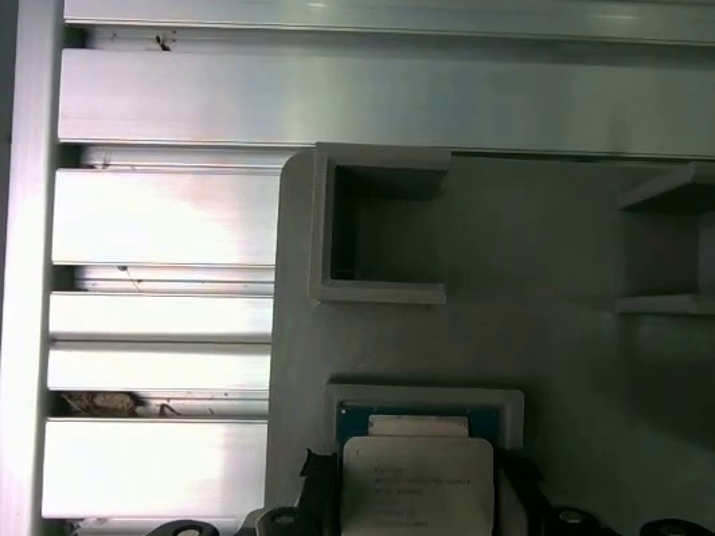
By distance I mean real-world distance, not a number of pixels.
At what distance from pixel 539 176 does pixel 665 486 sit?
106mm

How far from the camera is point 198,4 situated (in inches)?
7.06

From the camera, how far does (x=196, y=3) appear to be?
0.588 ft

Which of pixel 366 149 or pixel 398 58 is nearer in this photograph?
pixel 366 149

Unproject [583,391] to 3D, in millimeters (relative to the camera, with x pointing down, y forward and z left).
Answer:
(39, 163, -71)

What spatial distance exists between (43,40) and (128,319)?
0.313 feet

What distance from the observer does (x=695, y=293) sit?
0.164 metres

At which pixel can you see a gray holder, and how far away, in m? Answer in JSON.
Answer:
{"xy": [561, 280], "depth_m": 0.165}

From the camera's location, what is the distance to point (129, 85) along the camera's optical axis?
17.7 centimetres

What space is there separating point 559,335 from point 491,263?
0.031 m

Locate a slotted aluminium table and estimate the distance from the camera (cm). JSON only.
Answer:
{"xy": [159, 211], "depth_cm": 17.4}

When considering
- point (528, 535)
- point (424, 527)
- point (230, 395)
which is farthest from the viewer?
point (230, 395)

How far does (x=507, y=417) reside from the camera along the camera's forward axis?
0.151 m

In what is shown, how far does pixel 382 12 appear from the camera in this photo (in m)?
0.178

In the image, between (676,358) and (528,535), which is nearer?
(528,535)

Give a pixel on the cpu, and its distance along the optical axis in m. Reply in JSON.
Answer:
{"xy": [415, 508], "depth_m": 0.147}

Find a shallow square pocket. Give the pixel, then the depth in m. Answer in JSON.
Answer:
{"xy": [426, 395], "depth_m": 0.153}

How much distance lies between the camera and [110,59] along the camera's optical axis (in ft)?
0.582

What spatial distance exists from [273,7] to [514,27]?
0.266ft

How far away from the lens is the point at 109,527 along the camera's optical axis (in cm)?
17.1

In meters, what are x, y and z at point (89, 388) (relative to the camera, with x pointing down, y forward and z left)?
(0.039, 0.173, 0.085)
